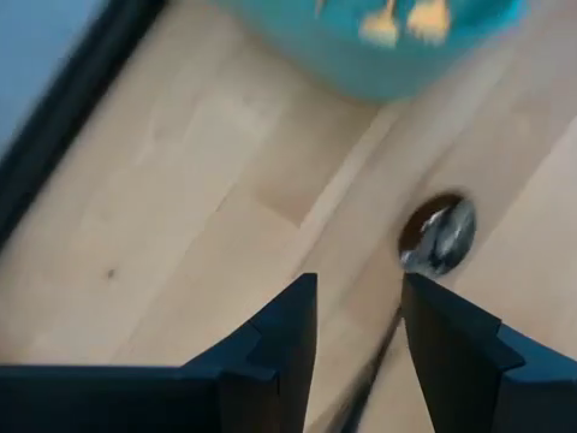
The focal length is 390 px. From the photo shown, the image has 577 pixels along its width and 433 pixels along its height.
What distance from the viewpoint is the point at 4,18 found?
0.266 m

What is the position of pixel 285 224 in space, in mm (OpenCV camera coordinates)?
(-1, 5, 237)

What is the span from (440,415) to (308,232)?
16.1 cm

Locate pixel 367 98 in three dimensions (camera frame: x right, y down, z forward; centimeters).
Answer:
(4.6, -6.8, 22.2)

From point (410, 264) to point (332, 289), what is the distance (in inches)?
1.92

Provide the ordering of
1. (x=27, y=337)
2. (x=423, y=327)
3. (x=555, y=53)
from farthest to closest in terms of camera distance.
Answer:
(x=27, y=337) > (x=555, y=53) > (x=423, y=327)

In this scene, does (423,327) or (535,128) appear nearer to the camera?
(423,327)

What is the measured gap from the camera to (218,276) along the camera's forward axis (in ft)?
0.798

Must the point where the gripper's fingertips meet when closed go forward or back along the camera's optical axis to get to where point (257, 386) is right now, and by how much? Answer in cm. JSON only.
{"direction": "back", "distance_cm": 6.0}

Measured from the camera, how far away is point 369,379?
229 millimetres

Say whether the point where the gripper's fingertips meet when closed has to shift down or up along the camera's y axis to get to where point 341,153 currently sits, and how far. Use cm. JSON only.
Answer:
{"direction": "up", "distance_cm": 5.8}

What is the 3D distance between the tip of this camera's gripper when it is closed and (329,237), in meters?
0.125

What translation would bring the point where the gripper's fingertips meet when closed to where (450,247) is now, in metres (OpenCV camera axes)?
(0.072, -0.003, 0.105)

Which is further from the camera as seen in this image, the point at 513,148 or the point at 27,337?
the point at 27,337

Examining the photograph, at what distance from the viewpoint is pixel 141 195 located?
25.1cm

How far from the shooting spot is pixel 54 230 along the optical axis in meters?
0.260

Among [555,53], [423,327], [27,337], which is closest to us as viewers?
[423,327]

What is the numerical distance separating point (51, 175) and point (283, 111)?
153mm

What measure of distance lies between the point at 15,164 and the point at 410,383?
27.5cm

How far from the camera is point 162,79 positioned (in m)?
0.249

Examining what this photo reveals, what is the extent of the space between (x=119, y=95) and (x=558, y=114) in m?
0.265

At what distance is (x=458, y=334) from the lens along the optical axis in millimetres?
69

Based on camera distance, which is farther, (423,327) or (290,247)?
(290,247)

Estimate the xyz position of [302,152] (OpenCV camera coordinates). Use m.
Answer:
(0.009, -0.039, 0.235)

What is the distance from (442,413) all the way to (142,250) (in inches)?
8.41

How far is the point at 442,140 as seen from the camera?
0.222 metres

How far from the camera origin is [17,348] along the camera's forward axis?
10.39 inches
